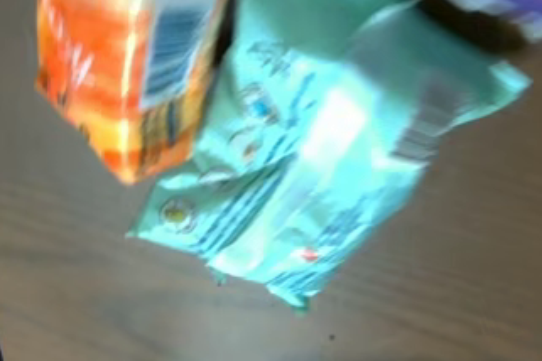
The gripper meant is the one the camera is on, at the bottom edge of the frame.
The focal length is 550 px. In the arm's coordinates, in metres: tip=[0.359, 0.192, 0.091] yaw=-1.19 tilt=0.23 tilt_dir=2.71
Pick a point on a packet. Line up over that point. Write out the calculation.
Packet: pixel (348, 83)
Going straight down, the gripper lands at: (301, 143)
Offset right in the image ~ 0.011 m
Offset up in the image ~ 0.020 m
Image right, in the arm's axes = (cos(yaw), sin(yaw)) = (cos(-1.19), sin(-1.19)) = (0.372, -0.928)
Image up, in the arm's axes = (-sin(yaw), cos(yaw)) = (0.928, 0.372)
Move = offset right * image right + offset up * image up = 0.011 * (0.372, -0.928) + 0.020 * (0.928, 0.372) = (0.023, -0.003) m
New position = tip + move = (0.359, 0.192) + (0.023, -0.003) = (0.382, 0.189) m
Length of the move = sqrt(0.023**2 + (-0.003)**2) = 0.023 m
Lined up to begin with (within 0.02 m)? 0.023 >= 0.02, so no
